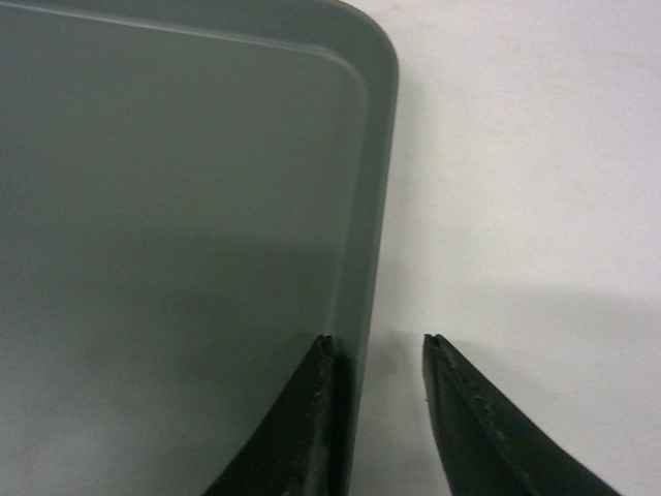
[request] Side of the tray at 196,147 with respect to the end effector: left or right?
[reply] The answer is left.
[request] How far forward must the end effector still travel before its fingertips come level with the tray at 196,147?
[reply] About 4.9 centimeters, forward only.
